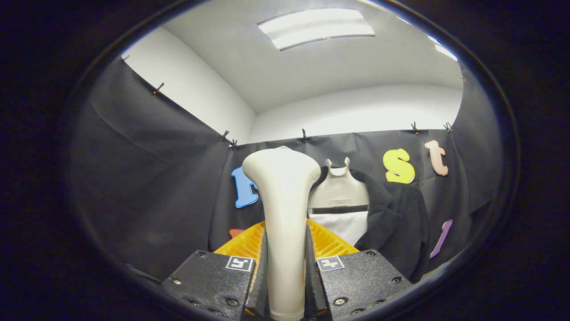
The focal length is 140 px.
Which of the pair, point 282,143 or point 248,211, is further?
point 282,143

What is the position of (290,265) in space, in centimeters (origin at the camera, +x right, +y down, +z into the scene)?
(0.1, 9.2, 8.4)

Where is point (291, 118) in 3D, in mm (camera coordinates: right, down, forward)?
(34, -611, 1657)

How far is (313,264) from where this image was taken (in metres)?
0.063

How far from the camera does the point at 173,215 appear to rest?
50.5cm

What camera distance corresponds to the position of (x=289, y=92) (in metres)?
1.780

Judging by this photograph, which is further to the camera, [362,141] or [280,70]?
[280,70]

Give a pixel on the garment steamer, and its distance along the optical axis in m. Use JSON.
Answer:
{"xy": [282, 214], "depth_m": 0.113}

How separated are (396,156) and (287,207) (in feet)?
2.769

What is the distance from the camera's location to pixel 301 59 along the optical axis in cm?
126.7

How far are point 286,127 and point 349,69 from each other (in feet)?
3.960

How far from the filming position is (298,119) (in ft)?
5.157

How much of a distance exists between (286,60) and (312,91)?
0.634 m

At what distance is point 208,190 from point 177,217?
308 mm

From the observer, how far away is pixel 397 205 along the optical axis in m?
0.202

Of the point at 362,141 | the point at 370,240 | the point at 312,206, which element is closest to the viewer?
the point at 370,240

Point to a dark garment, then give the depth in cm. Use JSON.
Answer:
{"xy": [396, 222], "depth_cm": 17.6}

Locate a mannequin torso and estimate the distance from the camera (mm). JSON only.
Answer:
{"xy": [338, 195], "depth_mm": 288}

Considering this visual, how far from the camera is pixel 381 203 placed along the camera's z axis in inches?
8.53

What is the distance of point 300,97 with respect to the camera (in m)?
1.841
